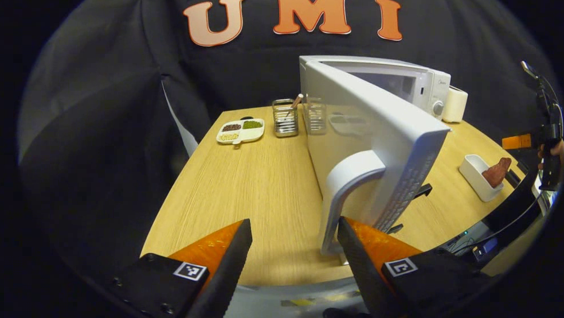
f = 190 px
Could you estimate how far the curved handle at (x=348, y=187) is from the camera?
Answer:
Relative to the camera, the curved handle at (x=348, y=187) sits at a depth of 0.11 metres.
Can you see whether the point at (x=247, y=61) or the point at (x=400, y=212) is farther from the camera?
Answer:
Comparing the point at (x=400, y=212) and the point at (x=247, y=61), the more distant object is the point at (x=247, y=61).
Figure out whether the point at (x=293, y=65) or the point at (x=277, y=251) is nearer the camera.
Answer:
Of the two, the point at (x=277, y=251) and the point at (x=293, y=65), the one nearest the camera is the point at (x=277, y=251).
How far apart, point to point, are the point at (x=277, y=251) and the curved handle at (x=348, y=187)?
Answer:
The Euclidean distance from the point at (x=277, y=251) to the curved handle at (x=348, y=187) measures 0.23 metres.
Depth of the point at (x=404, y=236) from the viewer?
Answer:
The distance from the camera to the point at (x=404, y=236) is 0.24 metres.
